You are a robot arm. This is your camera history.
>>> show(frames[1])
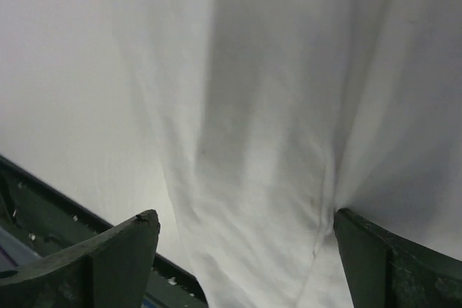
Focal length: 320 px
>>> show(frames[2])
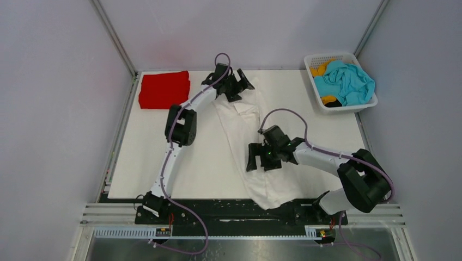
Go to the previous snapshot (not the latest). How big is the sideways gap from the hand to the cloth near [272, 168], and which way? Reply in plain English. About 0.013 m to the right, I think.
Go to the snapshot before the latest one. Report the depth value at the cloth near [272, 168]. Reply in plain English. Somewhere near 0.156 m.
